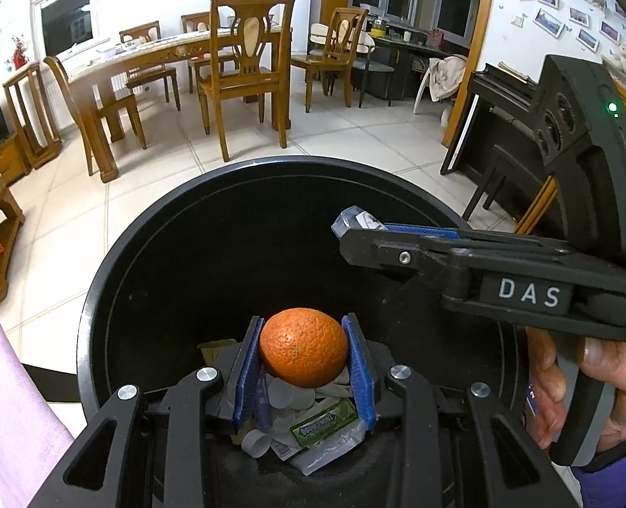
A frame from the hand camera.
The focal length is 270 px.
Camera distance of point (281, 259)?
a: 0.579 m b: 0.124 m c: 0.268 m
c
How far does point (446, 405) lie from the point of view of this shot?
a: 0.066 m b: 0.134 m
a
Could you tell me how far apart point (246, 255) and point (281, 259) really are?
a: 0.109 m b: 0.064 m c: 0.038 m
c
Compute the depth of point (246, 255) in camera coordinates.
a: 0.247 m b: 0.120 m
a
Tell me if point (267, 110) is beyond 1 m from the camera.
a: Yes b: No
a
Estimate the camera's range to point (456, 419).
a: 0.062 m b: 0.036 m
a
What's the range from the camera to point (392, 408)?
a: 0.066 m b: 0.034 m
a
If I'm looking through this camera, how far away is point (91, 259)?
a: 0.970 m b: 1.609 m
a
